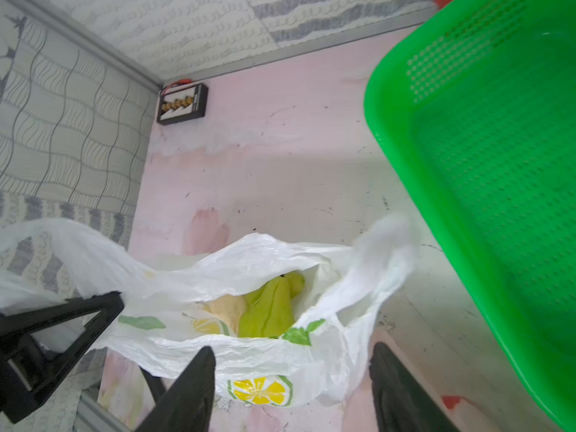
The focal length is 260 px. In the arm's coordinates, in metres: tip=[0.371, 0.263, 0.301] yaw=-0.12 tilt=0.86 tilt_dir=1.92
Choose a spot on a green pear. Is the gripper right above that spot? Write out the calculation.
Green pear: at (268, 309)
Where the gripper would land: (393, 311)
Gap right in the picture ≈ -0.131 m
Gap up in the picture ≈ 0.002 m
Picture right, in the arm's axes = (cos(yaw), sin(yaw)) = (cos(-0.12), sin(-0.12)) = (0.993, -0.120)
Picture up, in the arm's axes = (-sin(yaw), cos(yaw)) = (0.120, 0.993)
Move = gap right * picture right + gap up * picture up = -0.131 * (0.993, -0.120) + 0.002 * (0.120, 0.993) = (-0.130, 0.018) m
Goal = tip + move = (0.371, 0.263) + (-0.130, 0.018) = (0.241, 0.281) m
Distance to move = sqrt((-0.130)^2 + 0.018^2) = 0.131 m
Lined up (within 0.02 m)? 0.131 >= 0.02, so no
